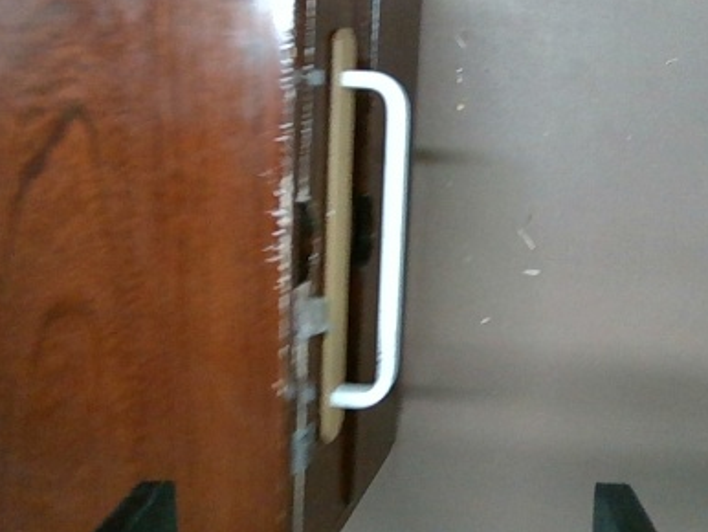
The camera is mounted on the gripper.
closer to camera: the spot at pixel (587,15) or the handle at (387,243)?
the handle at (387,243)
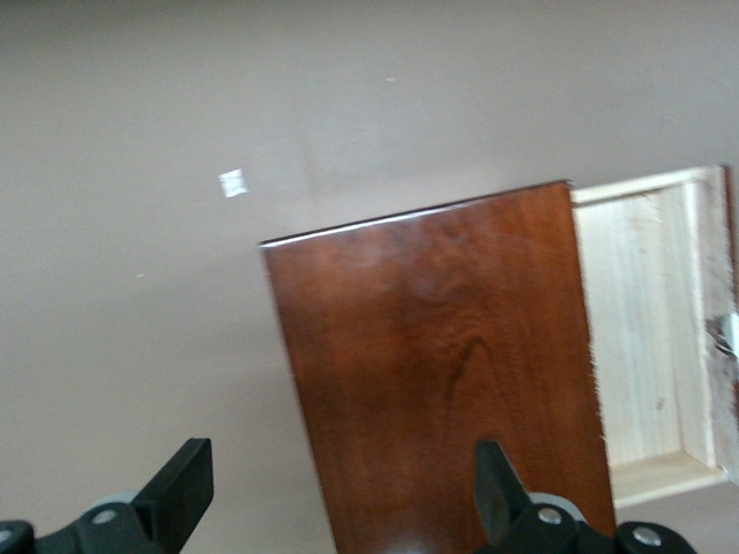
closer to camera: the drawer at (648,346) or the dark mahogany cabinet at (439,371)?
the dark mahogany cabinet
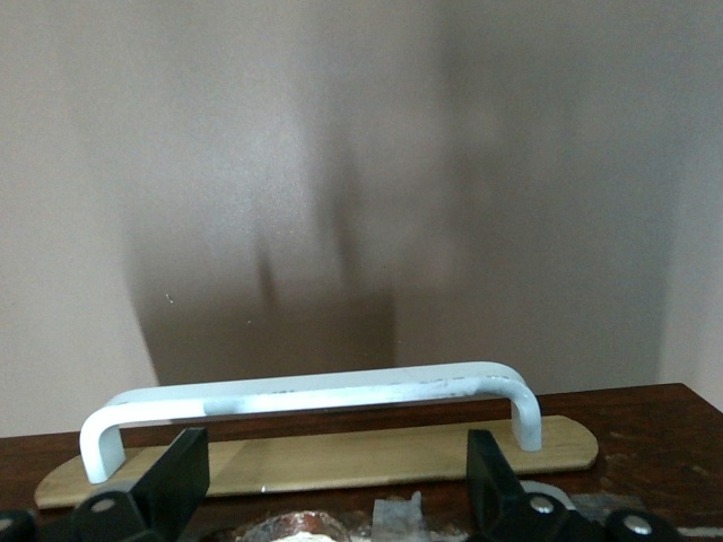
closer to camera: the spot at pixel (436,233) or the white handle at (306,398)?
the white handle at (306,398)
